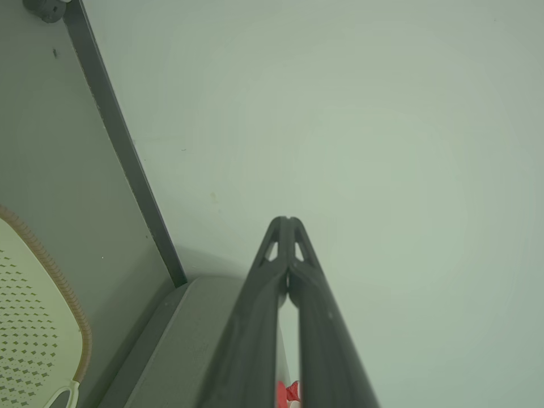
How much farther away does pixel (502, 373) sit than pixel (74, 32)?

0.232 meters

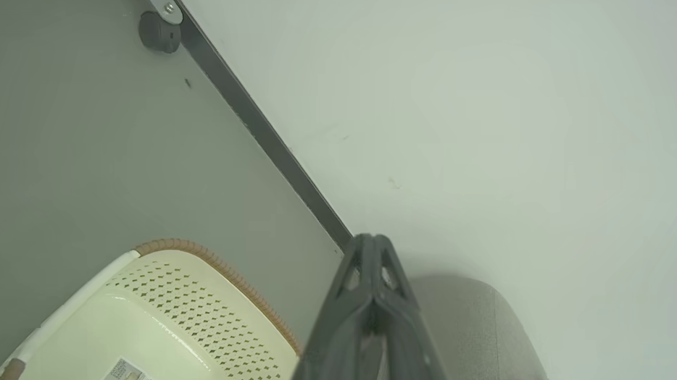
How much farther away does pixel (512, 43) sit than pixel (118, 357)?

0.101 meters

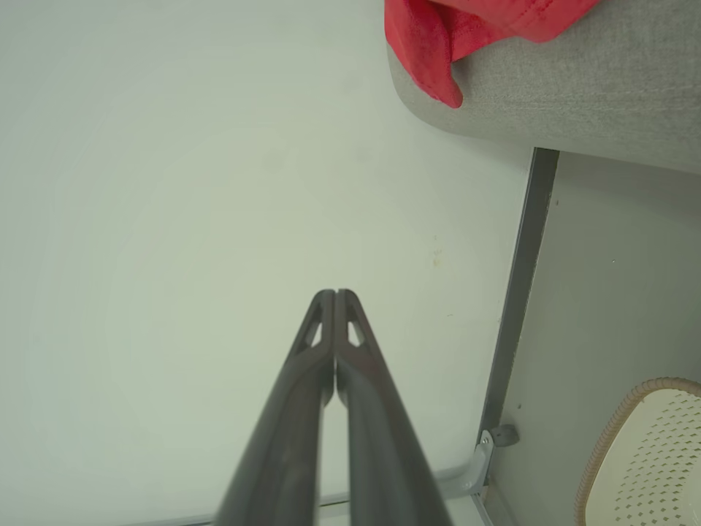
How much farther away does pixel (193, 251) sit than pixel (683, 139)?

0.436 meters

